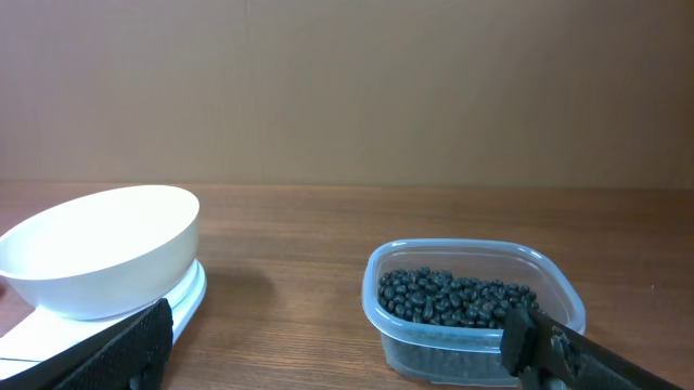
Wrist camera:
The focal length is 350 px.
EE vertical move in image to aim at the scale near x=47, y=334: down
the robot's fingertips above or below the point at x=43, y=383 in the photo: above
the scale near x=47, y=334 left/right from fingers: left: 26.7 centimeters
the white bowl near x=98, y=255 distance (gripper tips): 38.3 centimeters
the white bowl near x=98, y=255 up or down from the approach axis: down
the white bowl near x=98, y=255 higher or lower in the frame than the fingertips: higher
